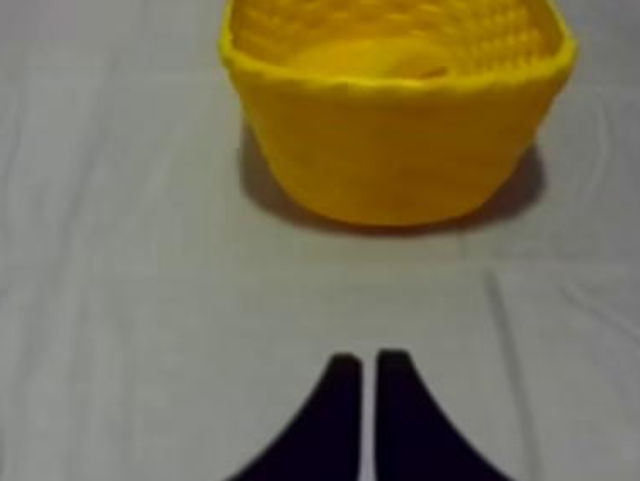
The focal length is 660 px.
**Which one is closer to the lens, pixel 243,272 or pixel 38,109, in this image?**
Pixel 243,272 is the nearer one.

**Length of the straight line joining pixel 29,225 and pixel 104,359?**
My estimate is 11.0 centimetres.

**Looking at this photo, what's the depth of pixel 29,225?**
Somewhere near 36.0 centimetres.

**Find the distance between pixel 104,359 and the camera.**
30.2 centimetres or so.

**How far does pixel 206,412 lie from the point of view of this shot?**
It's roughly 28.5 centimetres from the lens.

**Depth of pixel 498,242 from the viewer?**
It's roughly 35.9 centimetres from the lens.

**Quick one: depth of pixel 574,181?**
Roughly 39.6 centimetres from the viewpoint.

